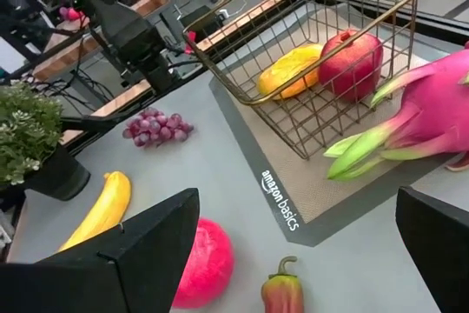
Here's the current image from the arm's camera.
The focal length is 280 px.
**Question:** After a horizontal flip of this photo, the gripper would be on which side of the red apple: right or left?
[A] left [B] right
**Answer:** B

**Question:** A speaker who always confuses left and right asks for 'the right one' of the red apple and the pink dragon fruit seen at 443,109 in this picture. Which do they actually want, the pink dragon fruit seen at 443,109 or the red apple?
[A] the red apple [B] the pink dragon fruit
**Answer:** A

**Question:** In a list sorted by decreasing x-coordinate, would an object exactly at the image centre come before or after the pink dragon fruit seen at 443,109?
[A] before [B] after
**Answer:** B

